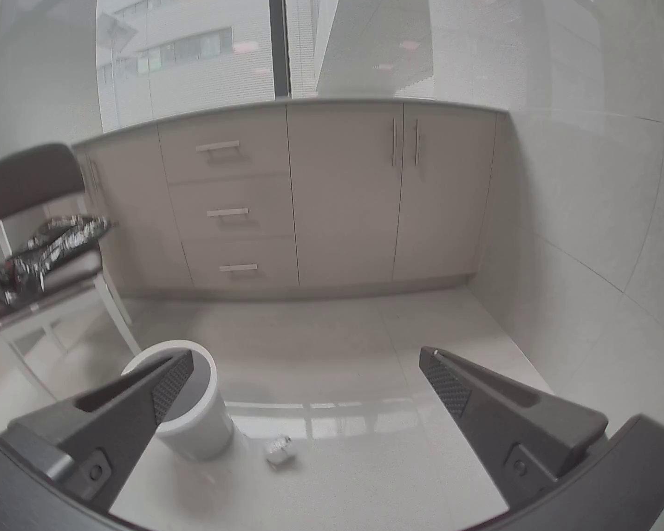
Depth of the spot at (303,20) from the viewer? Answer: I'd estimate 76.8 cm.
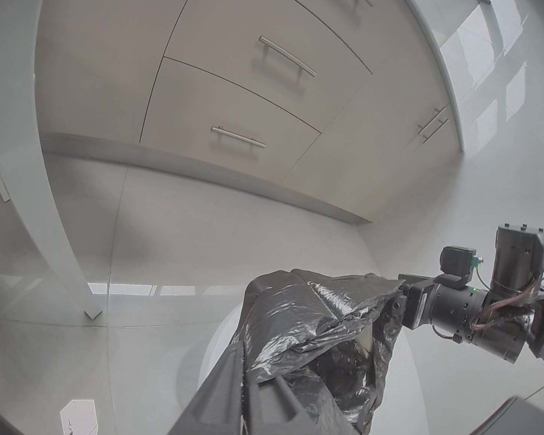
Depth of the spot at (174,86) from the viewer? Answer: I'd estimate 35.0 cm.
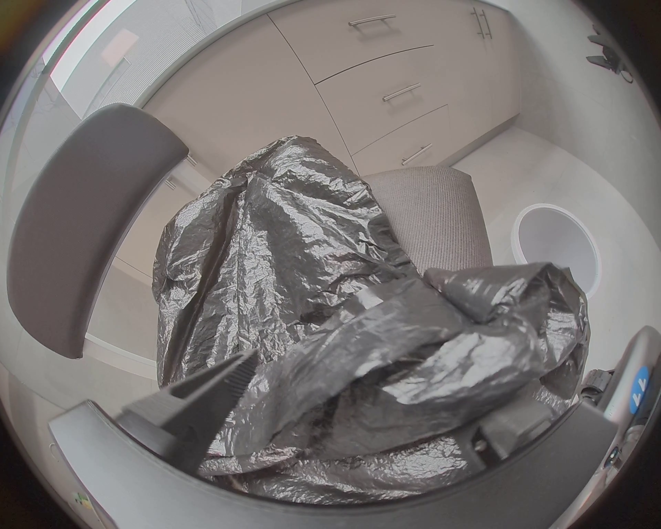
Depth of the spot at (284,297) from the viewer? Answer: I'd estimate 13.8 cm.
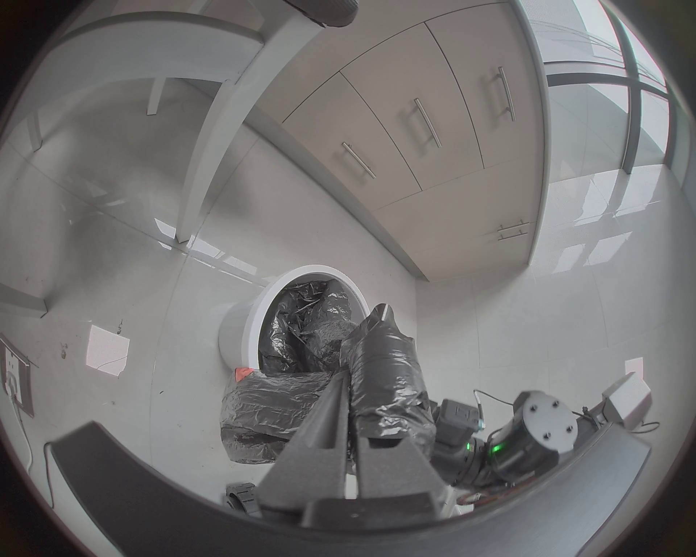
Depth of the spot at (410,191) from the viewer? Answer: I'd estimate 60.4 cm.
